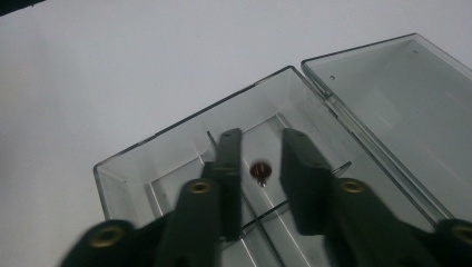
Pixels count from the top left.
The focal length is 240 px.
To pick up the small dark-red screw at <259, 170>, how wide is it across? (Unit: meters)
about 0.012 meters
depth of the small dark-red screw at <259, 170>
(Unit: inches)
about 6.1 inches
